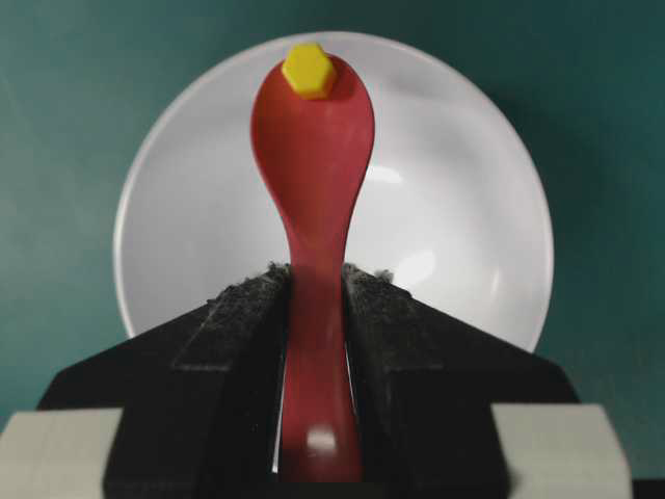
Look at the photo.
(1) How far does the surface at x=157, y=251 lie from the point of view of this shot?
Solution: 25.3 cm
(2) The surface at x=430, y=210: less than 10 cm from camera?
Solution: no
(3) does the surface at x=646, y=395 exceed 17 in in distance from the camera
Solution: no
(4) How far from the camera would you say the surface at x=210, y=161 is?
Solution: 25.4 cm
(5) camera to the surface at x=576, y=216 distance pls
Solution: 27.7 cm
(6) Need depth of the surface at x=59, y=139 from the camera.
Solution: 31.4 cm
